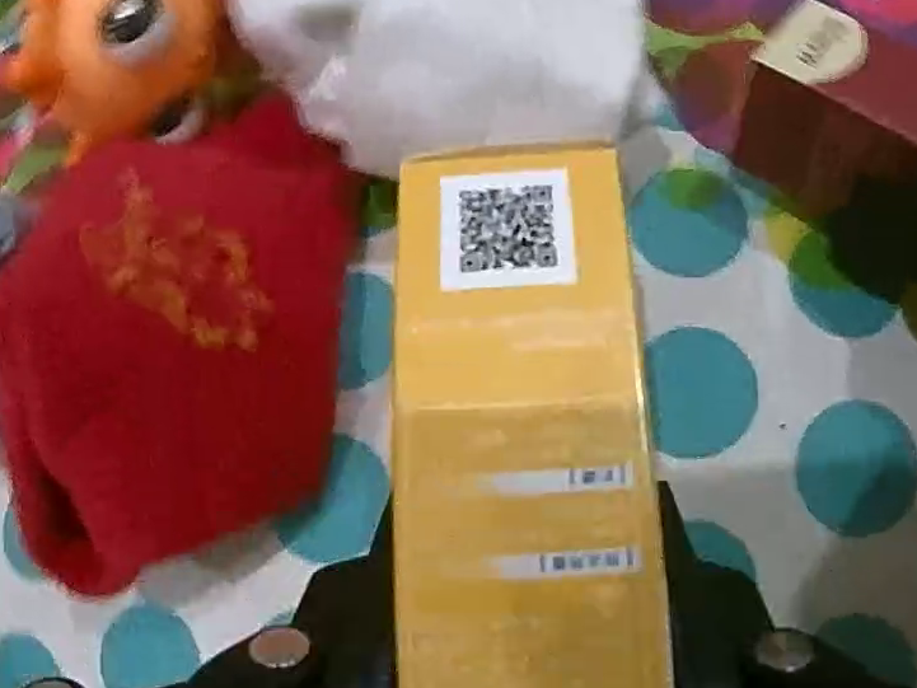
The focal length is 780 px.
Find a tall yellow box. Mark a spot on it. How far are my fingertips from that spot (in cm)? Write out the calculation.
Where the fingertips would meet: at (526, 494), depth: about 13.1 cm
Tall yellow box: at (530, 598), depth: about 8.0 cm
Ahead = object depth - fingertip depth = 8.0 - 13.1 = -5.1 cm
Right of the fingertips: about 0.1 cm
Down from the fingertips: about -0.2 cm
Straight-line distance = sqrt(ahead^2 + right^2 + down^2) = sqrt((-5.1)^2 + 0.1^2 + (-0.2)^2) = 5.1 cm
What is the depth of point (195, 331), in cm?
11.3
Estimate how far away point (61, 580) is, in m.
0.109
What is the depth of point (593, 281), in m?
0.096
